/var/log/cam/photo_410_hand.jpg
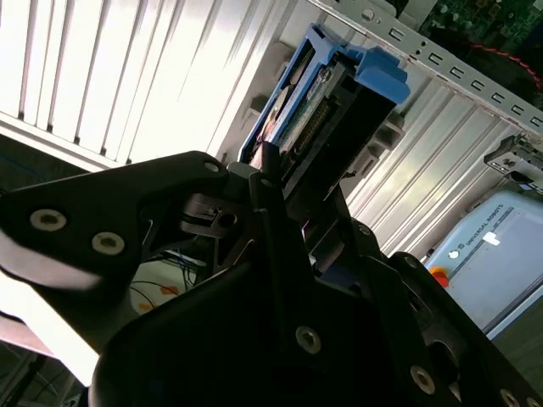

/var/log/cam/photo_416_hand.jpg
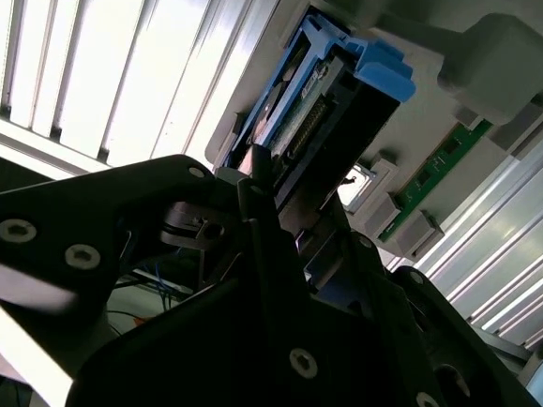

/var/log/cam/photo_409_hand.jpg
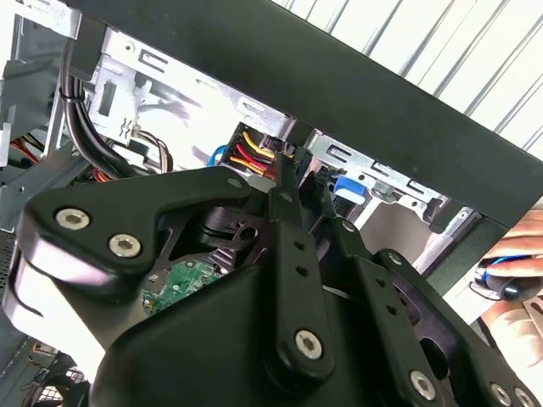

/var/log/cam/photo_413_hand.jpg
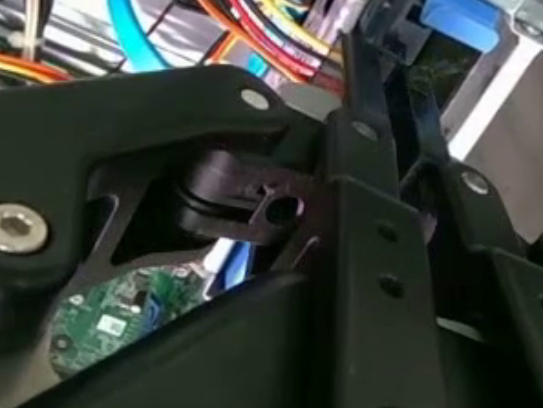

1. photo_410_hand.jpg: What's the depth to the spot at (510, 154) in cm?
around 34.0 cm
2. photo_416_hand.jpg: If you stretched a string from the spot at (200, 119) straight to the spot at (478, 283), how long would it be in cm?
around 30.4 cm
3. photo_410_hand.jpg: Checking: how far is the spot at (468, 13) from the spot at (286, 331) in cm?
around 44.9 cm
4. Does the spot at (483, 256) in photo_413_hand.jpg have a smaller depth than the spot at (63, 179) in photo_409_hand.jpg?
yes
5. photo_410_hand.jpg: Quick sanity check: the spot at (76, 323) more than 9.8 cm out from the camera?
no
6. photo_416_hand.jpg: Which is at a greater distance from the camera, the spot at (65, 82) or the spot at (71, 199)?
the spot at (65, 82)
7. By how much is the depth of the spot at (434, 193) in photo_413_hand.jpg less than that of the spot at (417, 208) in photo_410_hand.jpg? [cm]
41.0 cm
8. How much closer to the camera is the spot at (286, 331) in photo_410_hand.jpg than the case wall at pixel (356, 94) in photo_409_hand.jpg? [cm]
7.6 cm
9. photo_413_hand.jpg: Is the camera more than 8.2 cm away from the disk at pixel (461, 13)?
yes
